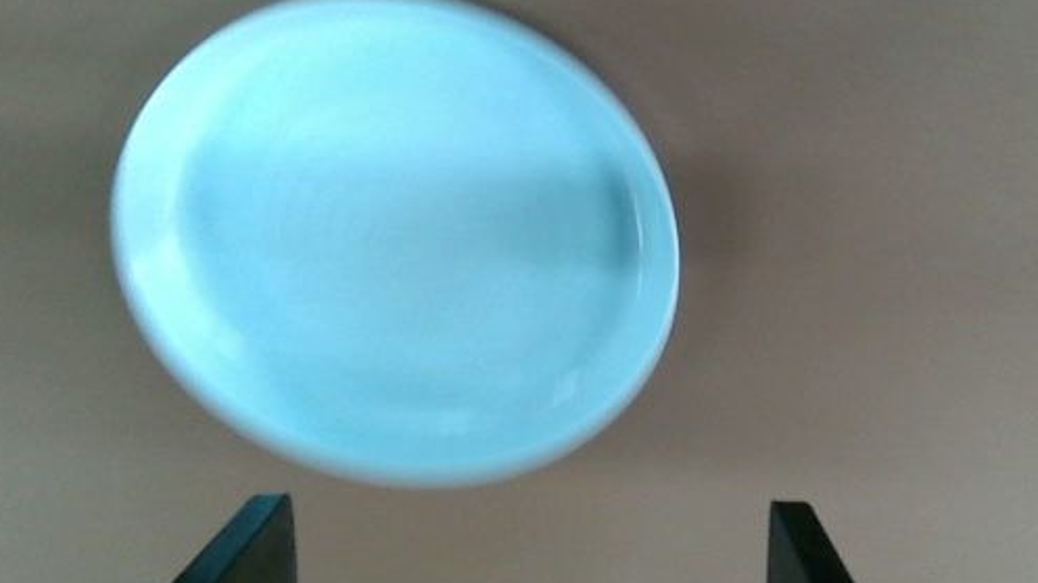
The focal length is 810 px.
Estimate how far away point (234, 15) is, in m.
0.241
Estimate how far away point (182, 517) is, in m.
0.336
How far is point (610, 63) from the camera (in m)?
0.248
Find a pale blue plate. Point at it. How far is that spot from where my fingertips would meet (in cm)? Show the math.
Where the fingertips would meet: at (539, 521), depth ≈ 16.4 cm
Pale blue plate: at (399, 245), depth ≈ 27.5 cm
Forward = object depth − fingertip depth = 27.5 − 16.4 = 11.1 cm
Right of the fingertips ≈ -5.5 cm
Down from the fingertips ≈ -5.3 cm
Distance = √(forward² + right² + down²) = √(11.1² + (-5.5)² + (-5.3)²) = 13.5 cm
